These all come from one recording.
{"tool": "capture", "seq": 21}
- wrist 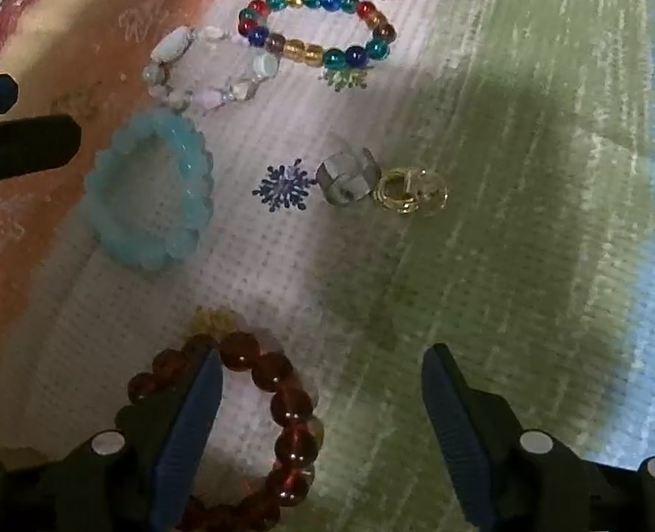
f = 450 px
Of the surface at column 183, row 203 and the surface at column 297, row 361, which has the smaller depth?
That would be the surface at column 297, row 361.
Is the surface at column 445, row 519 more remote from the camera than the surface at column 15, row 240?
nope
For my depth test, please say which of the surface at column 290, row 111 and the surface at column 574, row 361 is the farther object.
I think the surface at column 290, row 111.
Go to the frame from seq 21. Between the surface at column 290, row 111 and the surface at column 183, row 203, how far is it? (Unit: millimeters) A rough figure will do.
~56 mm
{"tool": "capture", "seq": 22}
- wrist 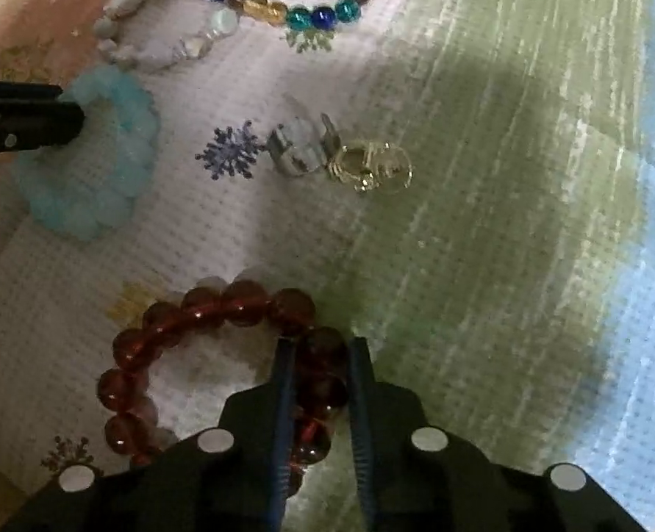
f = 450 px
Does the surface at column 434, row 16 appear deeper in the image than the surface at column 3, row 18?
nope
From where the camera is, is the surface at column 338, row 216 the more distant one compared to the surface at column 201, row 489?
yep
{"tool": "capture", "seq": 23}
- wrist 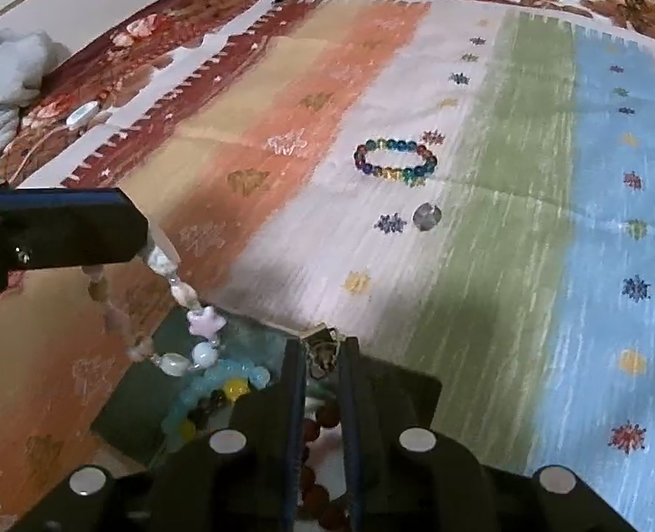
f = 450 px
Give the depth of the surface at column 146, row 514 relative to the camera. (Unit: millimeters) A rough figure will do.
About 65 mm from the camera.
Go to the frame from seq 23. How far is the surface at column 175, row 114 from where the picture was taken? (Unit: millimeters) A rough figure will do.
It's roughly 488 mm from the lens.
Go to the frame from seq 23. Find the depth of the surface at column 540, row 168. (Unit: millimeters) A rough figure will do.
The surface at column 540, row 168 sits about 352 mm away.
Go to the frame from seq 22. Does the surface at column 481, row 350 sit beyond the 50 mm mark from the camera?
yep
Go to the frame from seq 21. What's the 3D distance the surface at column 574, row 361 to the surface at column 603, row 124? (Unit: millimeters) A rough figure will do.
I'd say 93 mm.
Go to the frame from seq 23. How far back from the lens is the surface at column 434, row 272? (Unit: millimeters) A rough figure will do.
That's 302 mm.
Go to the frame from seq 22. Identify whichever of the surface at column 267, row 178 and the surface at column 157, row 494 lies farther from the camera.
The surface at column 267, row 178, by depth.
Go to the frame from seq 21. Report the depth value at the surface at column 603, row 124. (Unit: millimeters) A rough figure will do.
I'd estimate 147 mm.
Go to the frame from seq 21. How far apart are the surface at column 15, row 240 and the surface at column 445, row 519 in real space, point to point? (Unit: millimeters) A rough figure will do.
The distance is about 210 mm.
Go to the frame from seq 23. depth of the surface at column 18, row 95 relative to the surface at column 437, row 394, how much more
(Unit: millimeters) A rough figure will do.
Estimated 331 mm.
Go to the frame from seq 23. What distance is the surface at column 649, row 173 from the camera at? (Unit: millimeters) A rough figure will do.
The camera is 327 mm from the surface at column 649, row 173.
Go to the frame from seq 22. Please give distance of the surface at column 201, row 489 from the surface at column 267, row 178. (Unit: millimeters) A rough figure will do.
About 96 mm.
